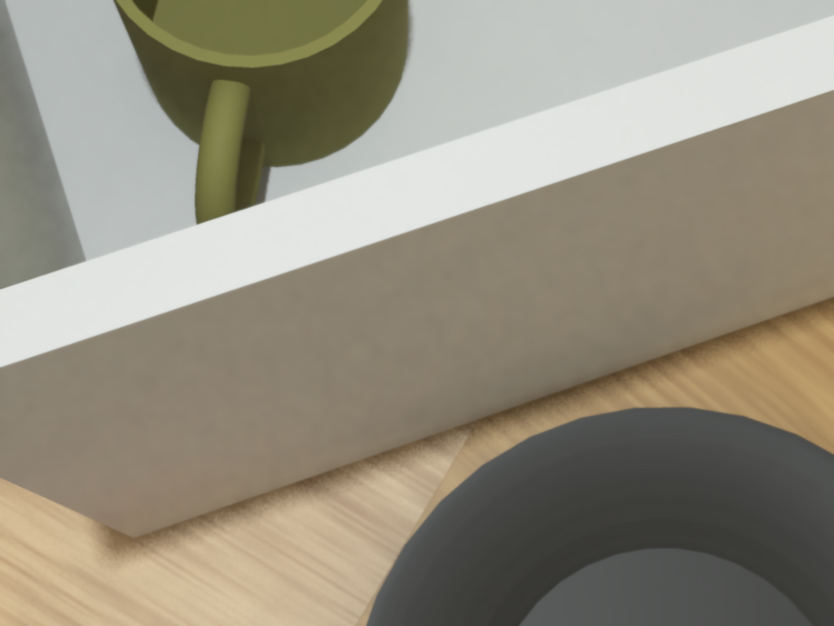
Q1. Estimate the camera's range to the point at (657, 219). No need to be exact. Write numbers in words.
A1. twenty-six centimetres

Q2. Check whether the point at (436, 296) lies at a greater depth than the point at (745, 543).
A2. nope

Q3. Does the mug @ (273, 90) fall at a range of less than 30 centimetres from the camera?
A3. nope

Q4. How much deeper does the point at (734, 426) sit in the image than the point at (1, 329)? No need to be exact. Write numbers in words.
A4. twenty-one centimetres

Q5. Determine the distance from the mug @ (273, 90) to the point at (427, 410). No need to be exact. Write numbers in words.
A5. nine centimetres

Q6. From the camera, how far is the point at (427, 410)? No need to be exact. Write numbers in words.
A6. thirty-eight centimetres

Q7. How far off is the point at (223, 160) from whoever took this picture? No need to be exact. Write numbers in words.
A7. thirty-seven centimetres

